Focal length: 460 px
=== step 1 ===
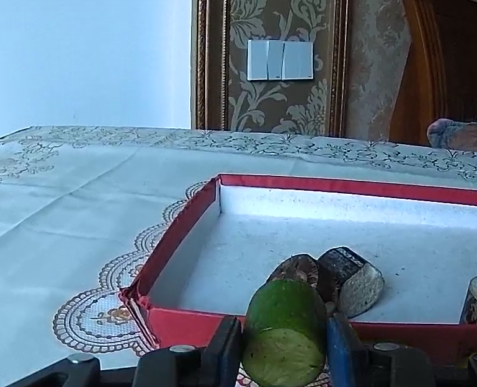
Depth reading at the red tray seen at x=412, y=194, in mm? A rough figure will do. The red tray seen at x=412, y=194 is at a depth of 372mm.
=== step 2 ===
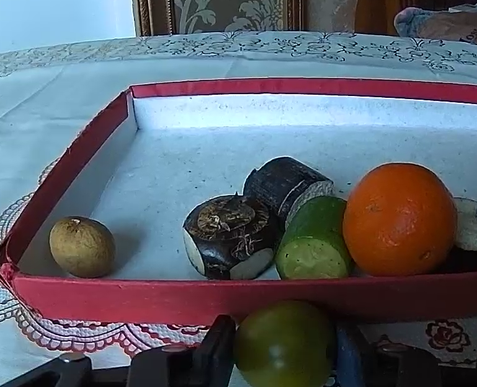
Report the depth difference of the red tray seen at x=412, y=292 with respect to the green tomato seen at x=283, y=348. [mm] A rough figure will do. With the green tomato seen at x=283, y=348 set to zero depth, the red tray seen at x=412, y=292 sits at 21mm.
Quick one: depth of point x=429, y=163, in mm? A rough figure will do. Along the camera's viewing axis, point x=429, y=163 is 272mm out.
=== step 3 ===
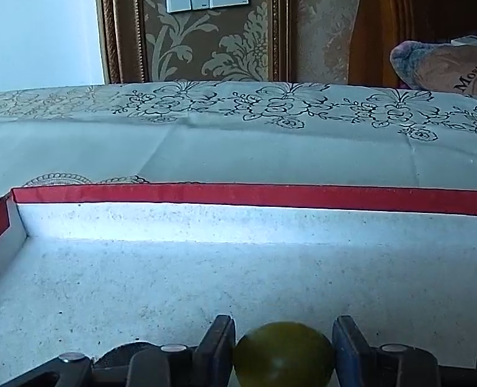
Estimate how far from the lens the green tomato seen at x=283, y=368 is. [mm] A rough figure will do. Measured from the camera, the green tomato seen at x=283, y=368 is 130mm away.
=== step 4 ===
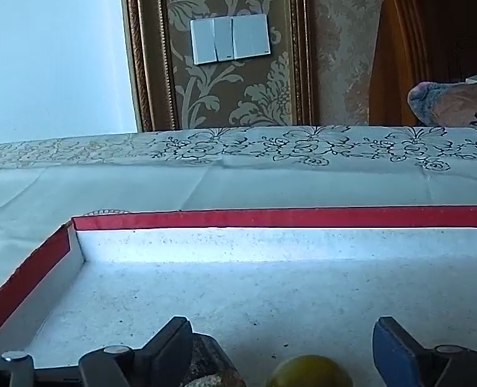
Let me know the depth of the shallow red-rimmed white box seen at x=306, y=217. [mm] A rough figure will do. The estimated depth of the shallow red-rimmed white box seen at x=306, y=217 from the camera is 284mm.
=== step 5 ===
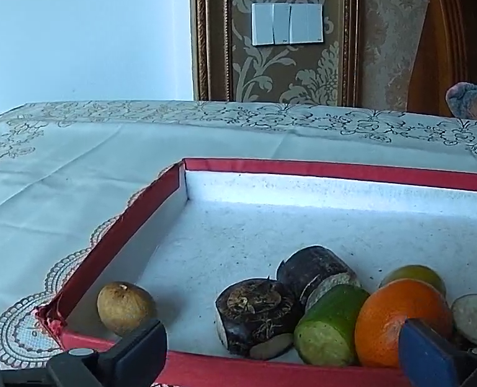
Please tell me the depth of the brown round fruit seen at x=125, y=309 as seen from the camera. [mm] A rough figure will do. The brown round fruit seen at x=125, y=309 is at a depth of 213mm.
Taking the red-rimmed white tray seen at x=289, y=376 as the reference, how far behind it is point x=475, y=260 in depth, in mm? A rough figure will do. The difference in camera distance, point x=475, y=260 minus the red-rimmed white tray seen at x=289, y=376, is 104mm.
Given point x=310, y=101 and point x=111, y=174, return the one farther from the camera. Given point x=310, y=101 and point x=111, y=174, the farther one from the lens is point x=310, y=101.
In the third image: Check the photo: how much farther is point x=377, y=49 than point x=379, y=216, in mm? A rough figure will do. The additional distance from the camera to point x=377, y=49, beyond point x=379, y=216, is 829mm.
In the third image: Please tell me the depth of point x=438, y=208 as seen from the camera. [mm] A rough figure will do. Point x=438, y=208 has a depth from the camera of 237mm.
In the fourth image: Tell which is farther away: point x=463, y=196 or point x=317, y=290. In terms of distance to the camera, between point x=463, y=196 and point x=317, y=290 the larger belongs to point x=463, y=196.
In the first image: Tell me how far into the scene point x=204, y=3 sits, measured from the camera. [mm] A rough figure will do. The z-distance from the camera to point x=204, y=3 is 882mm.
